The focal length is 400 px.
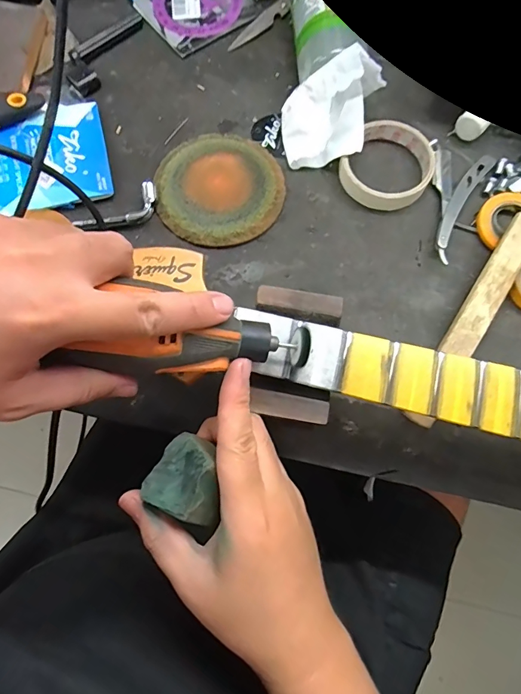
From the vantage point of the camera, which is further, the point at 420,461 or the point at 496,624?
the point at 496,624

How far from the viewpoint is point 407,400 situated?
26.2 centimetres

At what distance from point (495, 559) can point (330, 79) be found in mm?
1162

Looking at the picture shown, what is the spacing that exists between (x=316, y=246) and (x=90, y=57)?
12.27 inches

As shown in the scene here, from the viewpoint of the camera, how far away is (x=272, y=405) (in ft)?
0.892

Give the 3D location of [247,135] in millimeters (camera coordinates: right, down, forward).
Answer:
(-13, -211, 399)

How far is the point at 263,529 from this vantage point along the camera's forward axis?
22.7cm

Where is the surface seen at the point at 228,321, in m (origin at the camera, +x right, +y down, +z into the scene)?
(-0.019, -0.015, 0.233)

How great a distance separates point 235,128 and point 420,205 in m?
0.197

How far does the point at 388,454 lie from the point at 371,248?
0.181 meters

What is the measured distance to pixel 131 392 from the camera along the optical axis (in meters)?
0.241

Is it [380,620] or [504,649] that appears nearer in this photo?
[380,620]

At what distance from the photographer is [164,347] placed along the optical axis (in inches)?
8.63

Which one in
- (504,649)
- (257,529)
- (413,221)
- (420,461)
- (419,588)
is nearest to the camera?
(257,529)

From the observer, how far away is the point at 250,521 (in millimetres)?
225

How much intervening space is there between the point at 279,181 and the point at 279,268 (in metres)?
0.088

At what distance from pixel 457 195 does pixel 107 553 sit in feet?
1.518

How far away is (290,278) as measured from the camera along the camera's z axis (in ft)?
1.181

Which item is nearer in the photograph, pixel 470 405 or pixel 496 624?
pixel 470 405

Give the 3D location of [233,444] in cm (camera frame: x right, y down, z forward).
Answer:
(-1.5, 5.6, 22.9)

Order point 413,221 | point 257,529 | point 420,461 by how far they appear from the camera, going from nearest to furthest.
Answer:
point 257,529
point 420,461
point 413,221

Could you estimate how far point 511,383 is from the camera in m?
0.268

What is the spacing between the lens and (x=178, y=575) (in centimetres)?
23.7
